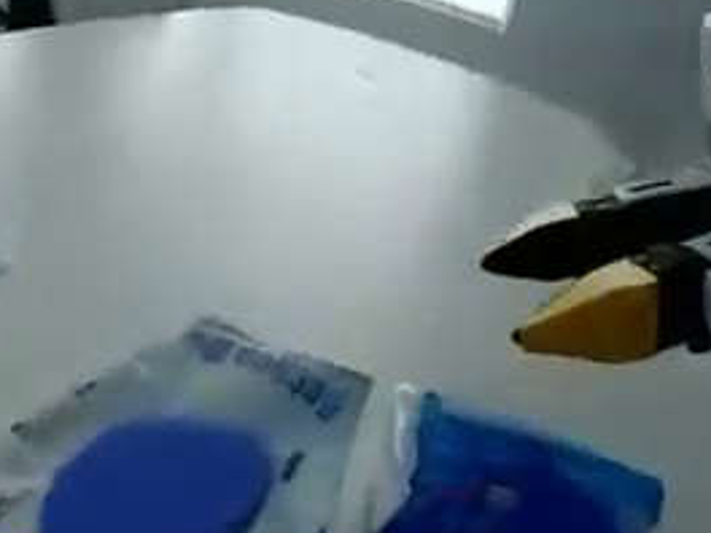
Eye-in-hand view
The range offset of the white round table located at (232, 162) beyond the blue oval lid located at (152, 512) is 295 millimeters.
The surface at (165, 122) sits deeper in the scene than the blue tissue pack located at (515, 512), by 321 millimeters.
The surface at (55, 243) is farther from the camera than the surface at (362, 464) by 75 millimeters.
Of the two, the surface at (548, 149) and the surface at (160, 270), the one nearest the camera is the surface at (160, 270).
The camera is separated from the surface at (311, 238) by 412 millimeters.
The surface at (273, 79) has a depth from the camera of 731 millimeters.
